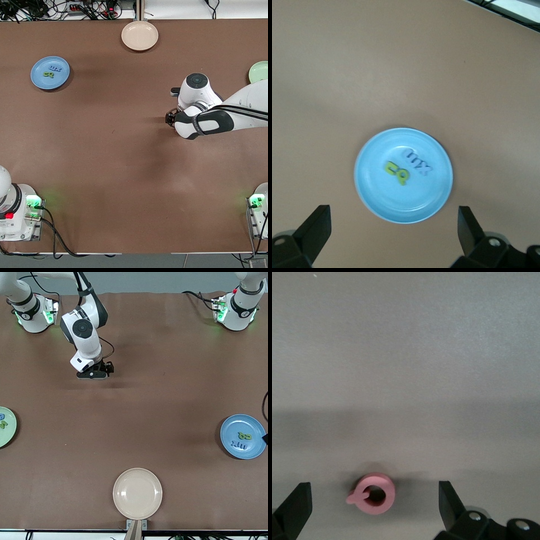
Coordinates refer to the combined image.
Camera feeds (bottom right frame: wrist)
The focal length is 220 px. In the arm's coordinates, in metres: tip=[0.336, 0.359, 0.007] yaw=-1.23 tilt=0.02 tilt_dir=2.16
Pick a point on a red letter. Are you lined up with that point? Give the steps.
Red letter: pixel (384, 502)
Going straight down, the gripper lands at: (375, 481)
Gap right in the picture ≈ 0.006 m
Gap up in the picture ≈ -0.018 m
Picture right, in the arm's axes = (cos(yaw), sin(yaw)) = (cos(-1.23), sin(-1.23)) = (0.334, -0.942)
Picture up, in the arm's axes = (-sin(yaw), cos(yaw)) = (0.942, 0.334)
Move = gap right × picture right + gap up × picture up = 0.006 × (0.334, -0.942) + (-0.018) × (0.942, 0.334) = (-0.015, -0.012) m
Goal = tip + move = (0.336, 0.359) + (-0.015, -0.012) = (0.321, 0.347) m
Length of the move = √((-0.015)² + (-0.012)²) = 0.019 m
Lined up (within 0.02 m)? 0.019 < 0.02, so yes
